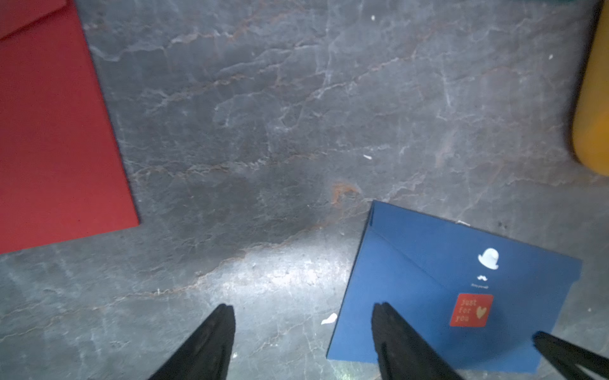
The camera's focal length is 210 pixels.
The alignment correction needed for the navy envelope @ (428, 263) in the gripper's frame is 9 centimeters to the right and 3 centimeters down.
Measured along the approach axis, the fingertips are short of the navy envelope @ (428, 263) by 5 centimeters.
